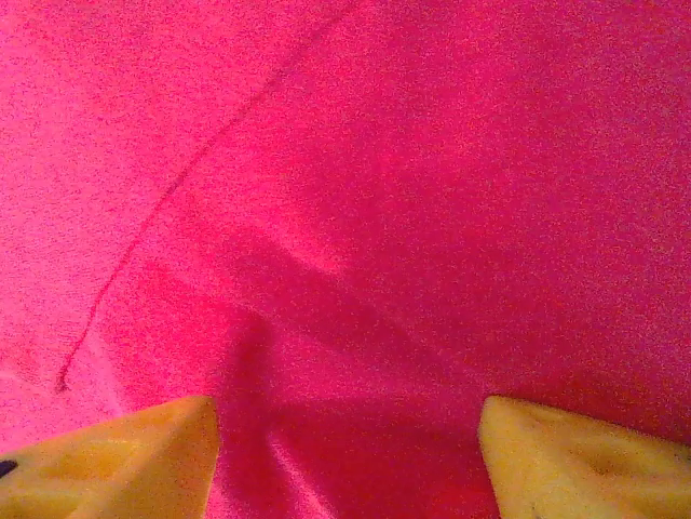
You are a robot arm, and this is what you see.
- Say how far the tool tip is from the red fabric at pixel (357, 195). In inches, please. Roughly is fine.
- 2 inches.
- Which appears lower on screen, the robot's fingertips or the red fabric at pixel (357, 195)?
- The robot's fingertips.
